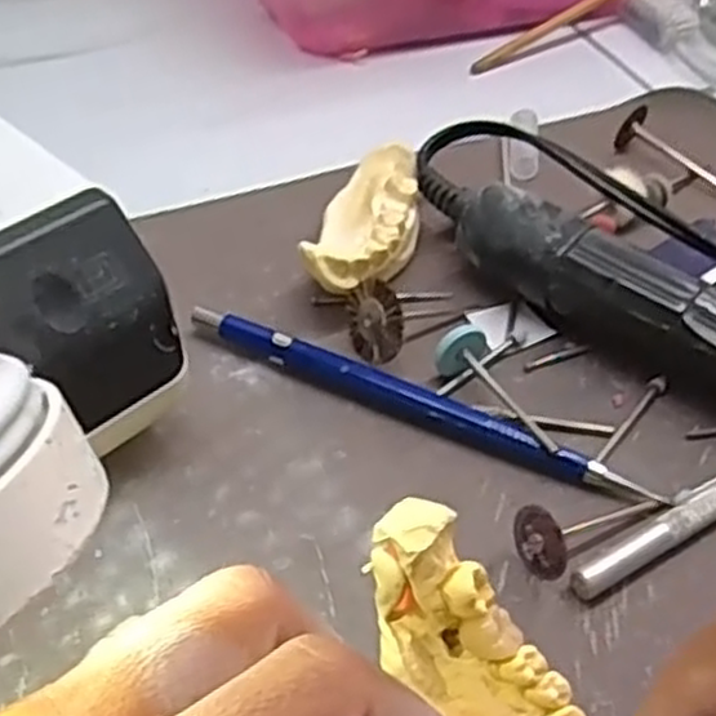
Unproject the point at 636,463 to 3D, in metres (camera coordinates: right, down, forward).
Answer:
(0.076, 0.029, 0.254)

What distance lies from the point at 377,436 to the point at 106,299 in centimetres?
8.3

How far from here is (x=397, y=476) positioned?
246 mm

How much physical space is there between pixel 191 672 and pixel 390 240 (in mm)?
177

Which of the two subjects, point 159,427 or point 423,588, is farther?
point 159,427

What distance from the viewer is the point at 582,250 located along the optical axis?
0.903 ft

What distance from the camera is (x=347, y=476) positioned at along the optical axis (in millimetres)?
247

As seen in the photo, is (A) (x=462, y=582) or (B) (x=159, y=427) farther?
(B) (x=159, y=427)

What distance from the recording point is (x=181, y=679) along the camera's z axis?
0.430 ft

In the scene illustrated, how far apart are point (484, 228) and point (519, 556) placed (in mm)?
106

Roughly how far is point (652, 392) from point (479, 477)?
0.202 ft

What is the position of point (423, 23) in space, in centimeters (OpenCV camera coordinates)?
(2.8, -13.8, 41.3)

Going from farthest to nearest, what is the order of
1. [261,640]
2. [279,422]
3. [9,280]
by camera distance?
[279,422] > [9,280] > [261,640]

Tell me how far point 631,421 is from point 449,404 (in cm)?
5.2

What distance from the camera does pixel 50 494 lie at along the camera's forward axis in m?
0.113

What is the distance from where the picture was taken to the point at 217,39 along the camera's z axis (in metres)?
0.417

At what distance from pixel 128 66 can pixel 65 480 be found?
31.9 centimetres

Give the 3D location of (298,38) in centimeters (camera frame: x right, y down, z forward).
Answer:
(-2.5, -13.3, 41.4)

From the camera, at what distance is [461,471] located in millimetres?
248

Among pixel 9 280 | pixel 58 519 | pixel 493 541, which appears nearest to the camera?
pixel 58 519

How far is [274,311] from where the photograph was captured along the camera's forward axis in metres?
0.291

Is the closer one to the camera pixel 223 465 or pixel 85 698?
pixel 85 698

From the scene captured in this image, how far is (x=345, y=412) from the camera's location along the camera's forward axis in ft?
0.864
